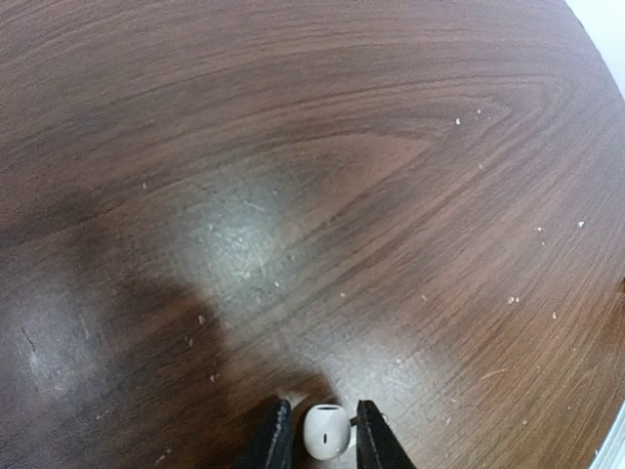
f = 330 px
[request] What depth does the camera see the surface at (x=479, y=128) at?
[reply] 15.0 cm
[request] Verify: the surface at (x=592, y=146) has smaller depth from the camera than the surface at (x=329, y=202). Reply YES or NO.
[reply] NO
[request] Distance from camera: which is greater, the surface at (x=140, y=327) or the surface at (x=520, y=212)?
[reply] the surface at (x=520, y=212)
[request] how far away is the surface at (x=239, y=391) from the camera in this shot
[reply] 9.2 cm
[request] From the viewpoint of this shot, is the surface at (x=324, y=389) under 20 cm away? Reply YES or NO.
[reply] YES
